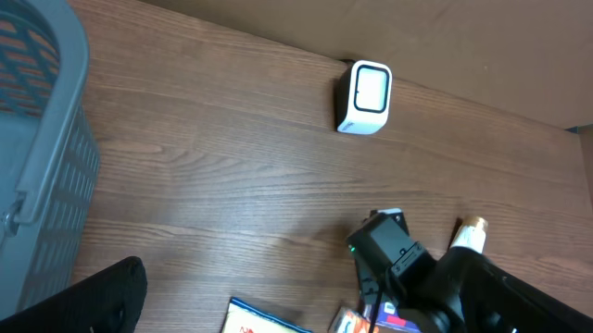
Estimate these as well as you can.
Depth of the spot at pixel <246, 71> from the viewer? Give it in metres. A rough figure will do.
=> 0.56 m
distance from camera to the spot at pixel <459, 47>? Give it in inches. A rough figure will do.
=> 23 in
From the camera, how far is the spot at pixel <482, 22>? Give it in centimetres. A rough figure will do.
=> 53 cm
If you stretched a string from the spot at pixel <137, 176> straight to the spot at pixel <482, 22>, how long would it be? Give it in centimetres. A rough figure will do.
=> 63 cm
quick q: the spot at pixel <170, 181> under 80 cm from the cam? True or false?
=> true
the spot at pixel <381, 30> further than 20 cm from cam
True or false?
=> true
